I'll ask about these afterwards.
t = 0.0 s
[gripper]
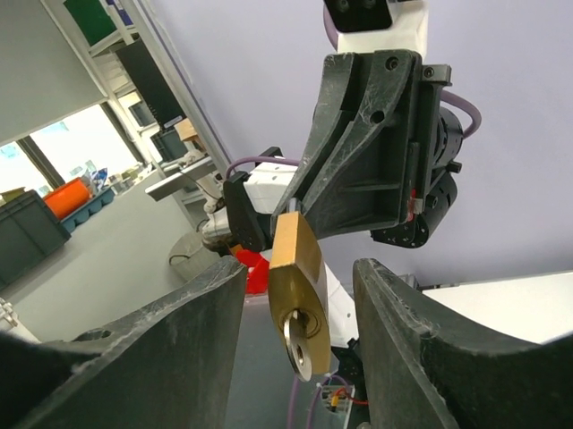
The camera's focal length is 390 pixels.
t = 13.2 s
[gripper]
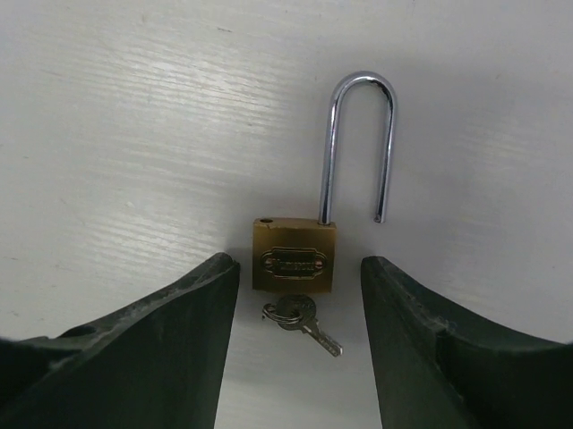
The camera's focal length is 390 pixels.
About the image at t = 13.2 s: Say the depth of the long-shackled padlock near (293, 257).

That's 0.141 m.

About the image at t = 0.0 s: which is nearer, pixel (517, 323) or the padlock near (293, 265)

It looks like the padlock near (293, 265) is nearer.

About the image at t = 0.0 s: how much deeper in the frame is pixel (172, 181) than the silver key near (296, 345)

Pixel (172, 181) sits 0.945 m further back.

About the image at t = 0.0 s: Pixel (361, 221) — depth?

0.224 m or so.

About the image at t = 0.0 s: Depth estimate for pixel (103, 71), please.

I'd estimate 2.864 m.

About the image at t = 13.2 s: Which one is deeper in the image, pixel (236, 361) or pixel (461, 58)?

Pixel (236, 361) is farther.

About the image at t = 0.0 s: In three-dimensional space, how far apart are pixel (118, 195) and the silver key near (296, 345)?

I get 2.898 m.

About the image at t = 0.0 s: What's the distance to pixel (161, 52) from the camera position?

Around 0.751 m.

